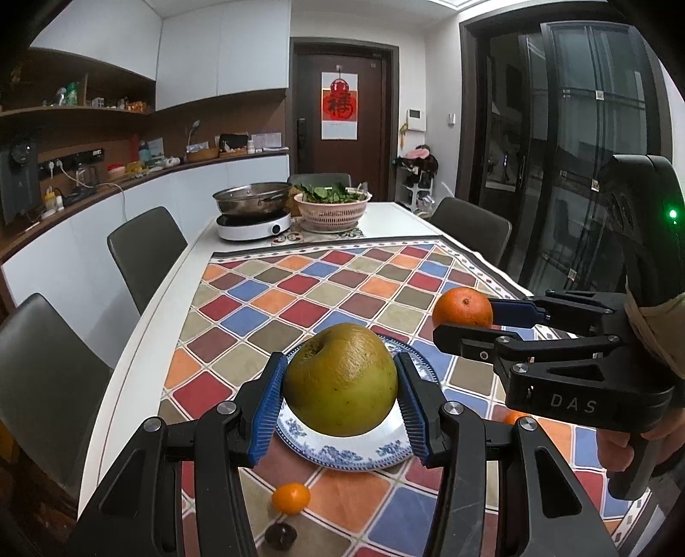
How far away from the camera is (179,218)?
1.677 m

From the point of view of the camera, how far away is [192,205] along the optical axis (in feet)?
5.491

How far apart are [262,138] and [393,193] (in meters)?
1.268

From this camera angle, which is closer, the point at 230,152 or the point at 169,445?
the point at 169,445

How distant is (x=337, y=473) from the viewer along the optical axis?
8.90 inches

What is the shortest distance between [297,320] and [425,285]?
285 mm

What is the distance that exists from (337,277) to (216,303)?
26.4 cm

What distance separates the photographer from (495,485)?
0.190 metres

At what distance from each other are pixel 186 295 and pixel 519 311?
0.585 m

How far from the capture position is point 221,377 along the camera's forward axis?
1.086 ft

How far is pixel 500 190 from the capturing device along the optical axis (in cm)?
184.3

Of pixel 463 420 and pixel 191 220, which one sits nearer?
pixel 463 420

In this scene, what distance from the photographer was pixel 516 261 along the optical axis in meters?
1.463

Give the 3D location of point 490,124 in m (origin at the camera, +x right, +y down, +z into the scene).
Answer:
(1.157, -1.273, 1.469)

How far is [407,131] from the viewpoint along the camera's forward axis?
6.612 ft

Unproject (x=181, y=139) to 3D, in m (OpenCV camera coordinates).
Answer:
(-1.293, -1.245, 1.599)

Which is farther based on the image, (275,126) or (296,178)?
(275,126)

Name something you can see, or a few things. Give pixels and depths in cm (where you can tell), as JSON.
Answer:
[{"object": "small kumquat", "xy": [291, 497], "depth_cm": 18.1}, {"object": "dark round fruit", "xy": [281, 536]}, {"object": "steel pot", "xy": [253, 212], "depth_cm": 72.7}, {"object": "chequered cloth", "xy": [326, 291], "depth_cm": 52.6}, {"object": "blue-and-white plate", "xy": [343, 454], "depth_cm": 23.6}, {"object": "orange", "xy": [463, 309], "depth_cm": 14.3}]
